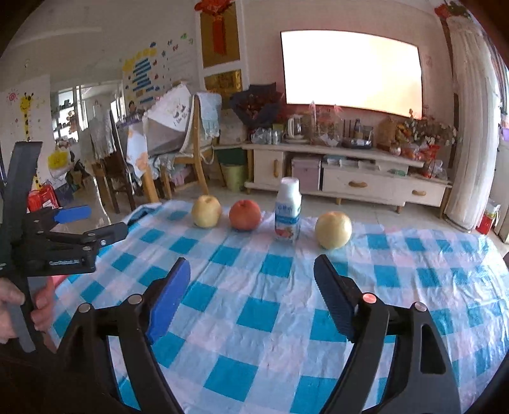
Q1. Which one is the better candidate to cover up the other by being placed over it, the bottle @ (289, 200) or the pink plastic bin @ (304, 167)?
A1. the pink plastic bin

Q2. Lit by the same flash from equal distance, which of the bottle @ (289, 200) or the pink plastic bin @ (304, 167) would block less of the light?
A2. the bottle

